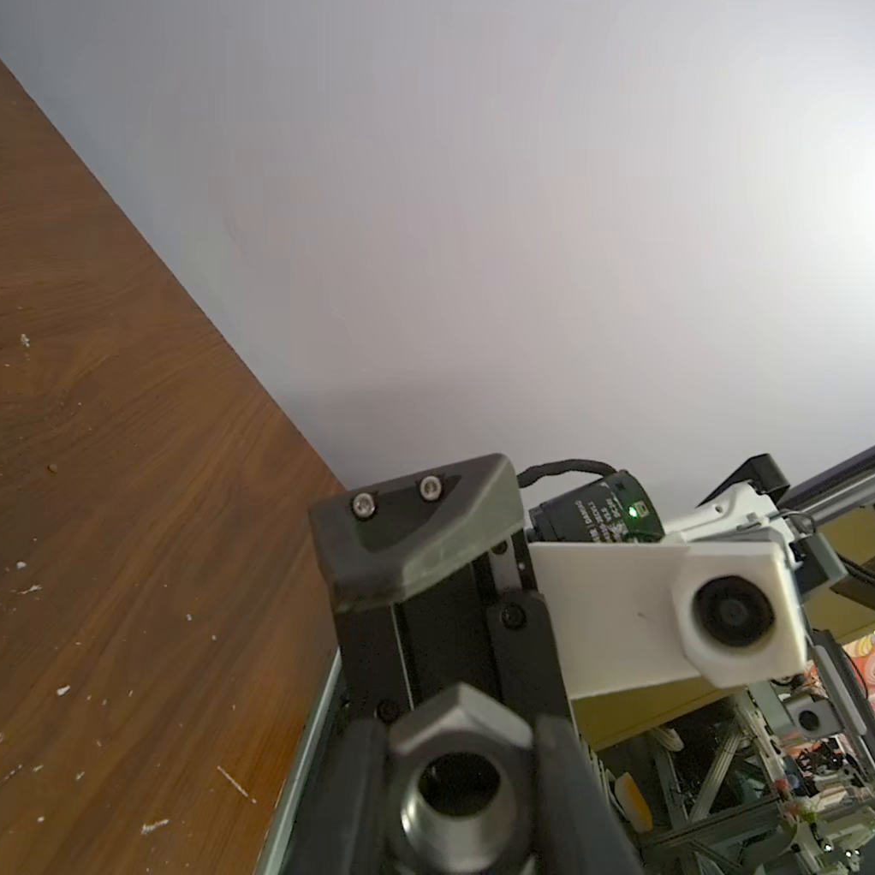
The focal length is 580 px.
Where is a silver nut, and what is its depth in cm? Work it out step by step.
Position in the image: (463, 709)
Edges: (394, 723), (517, 715)
Apparent size = sqrt((517 - 394)^2 + (723 - 715)^2) = 123 px
Actual size ≈ 1.9 cm
Distance from the camera = focal length * actual size / apparent size = 580 * 1.9 / 123 = 9.0 cm
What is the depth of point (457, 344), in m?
0.648
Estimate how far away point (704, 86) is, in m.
0.543
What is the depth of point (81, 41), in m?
0.586
